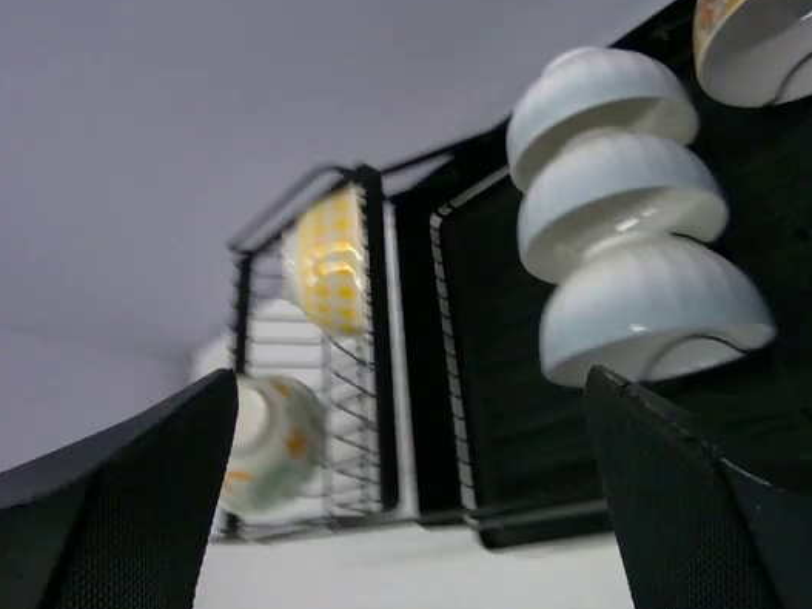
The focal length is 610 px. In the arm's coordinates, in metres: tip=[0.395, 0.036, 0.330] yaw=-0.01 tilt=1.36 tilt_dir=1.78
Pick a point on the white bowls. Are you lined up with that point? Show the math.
White bowls: pixel (629, 248)
Where the gripper would land, going straight down: (769, 464)
Error right in the picture ≈ -0.014 m
Error up in the picture ≈ 0.097 m
Picture right, in the arm's axes = (cos(yaw), sin(yaw)) = (cos(-0.01), sin(-0.01)) = (1.000, -0.010)
Picture up, in the arm's axes = (-sin(yaw), cos(yaw)) = (0.010, 1.000)
Move = error right × picture right + error up × picture up = -0.014 × (1.000, -0.010) + 0.097 × (0.010, 1.000) = (-0.013, 0.097) m
Target = tip + move = (0.395, 0.036) + (-0.013, 0.097) = (0.382, 0.133) m
Distance to move = √((-0.013)² + 0.097²) = 0.098 m
Lined up (within 0.02 m)? 0.098 ≥ 0.02, so no
